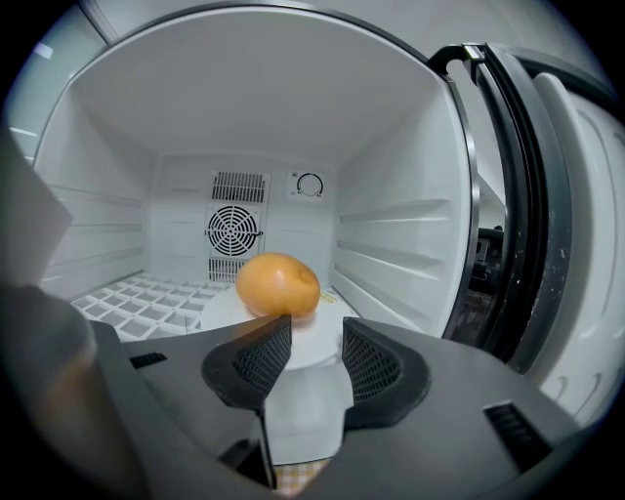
In this picture, how far from the camera is the round orange food at (278, 286)? Roughly is fine.
112 mm

Check whether the distance from the camera to point (285, 304) is below 63 mm. (Y/N)
N

How far is point (187, 212) from me, looking through this camera? Roughly is fine.
207 mm

Is it point (328, 145) or point (403, 262) that's closer to the camera?
point (403, 262)

Point (390, 143) or point (349, 166): which one is nearer the camera?
point (390, 143)

